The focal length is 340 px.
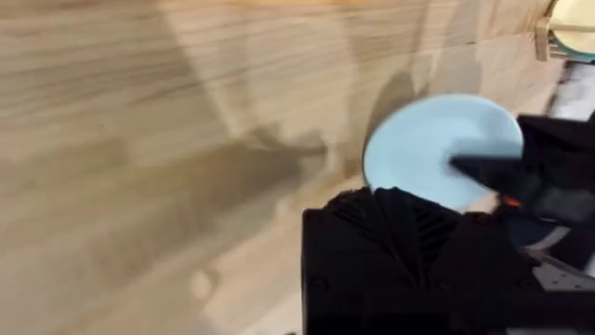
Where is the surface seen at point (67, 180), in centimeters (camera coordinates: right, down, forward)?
(-8.2, 0.4, 12.2)

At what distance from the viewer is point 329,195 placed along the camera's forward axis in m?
0.26

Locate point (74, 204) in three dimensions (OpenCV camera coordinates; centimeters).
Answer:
(-8.3, 1.3, 12.7)

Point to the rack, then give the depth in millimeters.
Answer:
(542,42), 536 millimeters

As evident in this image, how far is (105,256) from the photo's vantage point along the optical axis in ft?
0.48

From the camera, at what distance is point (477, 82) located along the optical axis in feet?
1.34

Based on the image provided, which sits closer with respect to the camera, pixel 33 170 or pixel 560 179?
pixel 33 170

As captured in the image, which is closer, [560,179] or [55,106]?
[55,106]

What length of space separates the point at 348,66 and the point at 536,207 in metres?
0.17

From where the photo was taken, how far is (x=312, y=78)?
0.19 m

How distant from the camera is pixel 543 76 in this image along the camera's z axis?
2.343 feet

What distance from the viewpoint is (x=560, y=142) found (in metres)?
0.23

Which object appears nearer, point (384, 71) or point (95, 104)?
point (95, 104)

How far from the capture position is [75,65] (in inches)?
4.21

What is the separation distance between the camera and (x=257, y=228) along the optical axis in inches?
8.33

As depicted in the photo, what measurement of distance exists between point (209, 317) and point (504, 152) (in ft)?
0.78

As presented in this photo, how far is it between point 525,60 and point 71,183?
0.64m

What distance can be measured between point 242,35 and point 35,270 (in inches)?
4.84
